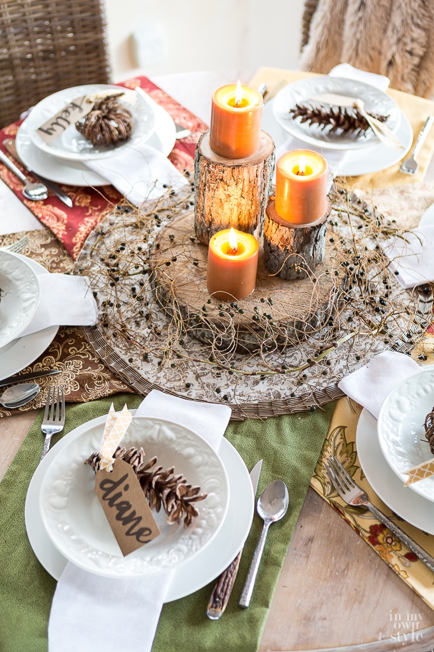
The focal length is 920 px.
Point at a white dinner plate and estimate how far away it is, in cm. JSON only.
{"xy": [189, 568], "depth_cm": 107.1}
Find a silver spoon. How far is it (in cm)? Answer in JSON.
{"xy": [269, 515], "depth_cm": 113.2}
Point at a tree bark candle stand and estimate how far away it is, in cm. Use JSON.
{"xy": [242, 316], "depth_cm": 132.4}
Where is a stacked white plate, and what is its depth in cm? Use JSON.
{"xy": [175, 546], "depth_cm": 104.9}
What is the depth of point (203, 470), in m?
1.10
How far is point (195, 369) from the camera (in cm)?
131.3
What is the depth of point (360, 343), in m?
1.36
